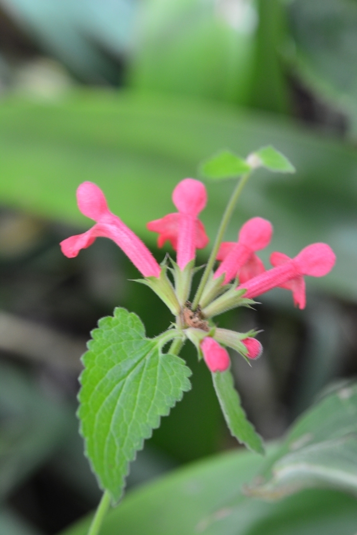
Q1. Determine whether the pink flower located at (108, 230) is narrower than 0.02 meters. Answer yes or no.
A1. Yes

